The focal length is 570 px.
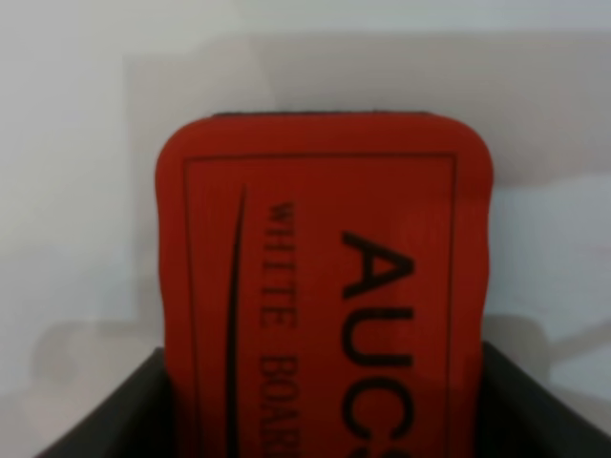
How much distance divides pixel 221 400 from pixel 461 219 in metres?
0.05

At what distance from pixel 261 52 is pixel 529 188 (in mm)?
59

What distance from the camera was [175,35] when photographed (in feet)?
0.37

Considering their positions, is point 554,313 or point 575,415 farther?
point 554,313

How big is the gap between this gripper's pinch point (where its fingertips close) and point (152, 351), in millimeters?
39

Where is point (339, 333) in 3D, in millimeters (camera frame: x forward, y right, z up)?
(96, 6, -17)

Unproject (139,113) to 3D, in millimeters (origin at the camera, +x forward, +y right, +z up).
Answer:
(116, -33, 24)

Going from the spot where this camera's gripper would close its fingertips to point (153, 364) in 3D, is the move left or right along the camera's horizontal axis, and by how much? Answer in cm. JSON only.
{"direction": "left", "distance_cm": 3.2}

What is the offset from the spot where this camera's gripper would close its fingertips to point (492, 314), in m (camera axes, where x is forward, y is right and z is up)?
(0.003, 0.035, 0.013)

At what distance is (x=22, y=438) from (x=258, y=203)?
8.8 centimetres

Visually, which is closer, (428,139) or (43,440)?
(428,139)

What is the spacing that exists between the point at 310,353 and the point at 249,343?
1.0 centimetres

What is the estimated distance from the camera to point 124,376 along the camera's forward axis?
0.13 meters

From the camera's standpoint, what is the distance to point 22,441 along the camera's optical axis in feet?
0.44

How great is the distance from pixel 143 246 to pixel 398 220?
0.06m

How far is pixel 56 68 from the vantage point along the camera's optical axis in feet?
0.38

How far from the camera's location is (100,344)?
128 millimetres

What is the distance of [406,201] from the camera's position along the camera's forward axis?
92 millimetres

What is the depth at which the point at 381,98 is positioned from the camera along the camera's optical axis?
4.44 inches

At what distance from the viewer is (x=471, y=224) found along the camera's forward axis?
93mm

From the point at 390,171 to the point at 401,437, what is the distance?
0.148 ft

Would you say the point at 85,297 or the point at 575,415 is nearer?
the point at 575,415

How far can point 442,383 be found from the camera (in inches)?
3.82

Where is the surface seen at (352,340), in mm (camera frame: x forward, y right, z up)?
(96, 8, -18)
